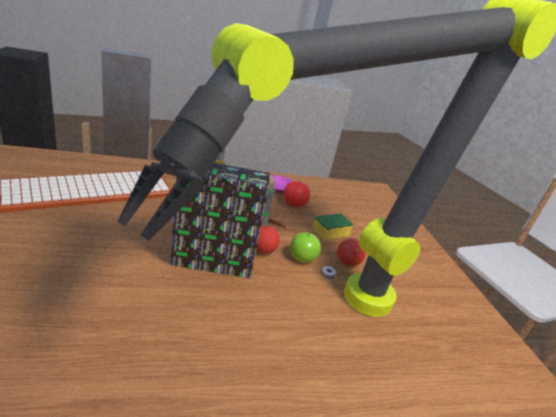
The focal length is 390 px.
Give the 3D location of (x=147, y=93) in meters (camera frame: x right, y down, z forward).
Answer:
(-0.657, -0.579, 1.973)

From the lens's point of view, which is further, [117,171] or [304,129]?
[304,129]

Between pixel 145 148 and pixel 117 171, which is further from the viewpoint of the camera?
pixel 145 148

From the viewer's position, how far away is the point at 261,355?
643mm

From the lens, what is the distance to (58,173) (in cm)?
102.0

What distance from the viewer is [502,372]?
71.3 centimetres

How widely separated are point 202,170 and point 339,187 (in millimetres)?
870

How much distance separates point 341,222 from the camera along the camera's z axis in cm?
99.9

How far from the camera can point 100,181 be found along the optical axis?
99.8cm

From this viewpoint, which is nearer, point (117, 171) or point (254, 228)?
point (254, 228)

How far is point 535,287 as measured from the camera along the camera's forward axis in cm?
160.5

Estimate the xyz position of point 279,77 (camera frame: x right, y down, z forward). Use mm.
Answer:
(2, -164, 493)

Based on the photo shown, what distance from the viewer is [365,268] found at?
30.41 inches

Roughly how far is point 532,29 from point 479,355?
0.561m

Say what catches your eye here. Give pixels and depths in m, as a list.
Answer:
- keyboard (71,190): 0.929 m
- box (221,222): 0.739 m
- sponge (332,226): 0.975 m

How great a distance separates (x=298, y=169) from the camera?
237.5 cm

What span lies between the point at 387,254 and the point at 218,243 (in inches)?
12.49

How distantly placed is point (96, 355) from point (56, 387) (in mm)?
65
